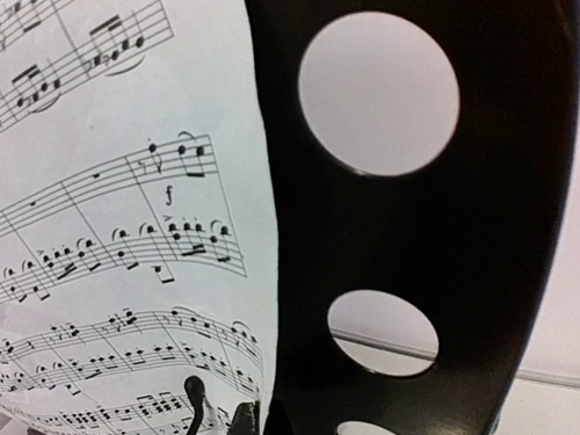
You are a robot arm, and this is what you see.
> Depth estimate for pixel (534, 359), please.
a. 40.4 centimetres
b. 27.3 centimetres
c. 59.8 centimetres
c.
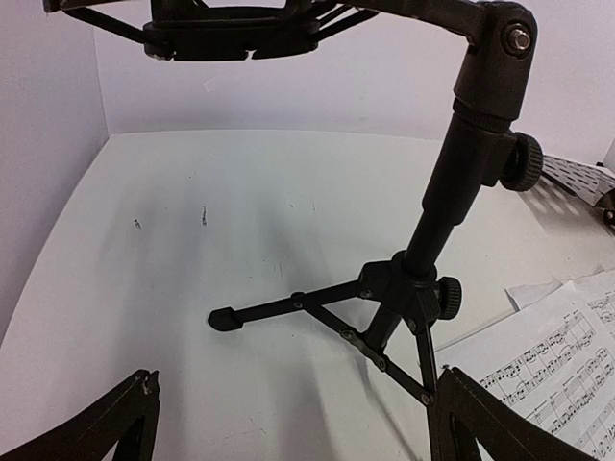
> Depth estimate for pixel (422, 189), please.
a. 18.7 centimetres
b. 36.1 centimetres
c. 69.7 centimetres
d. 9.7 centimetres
b.
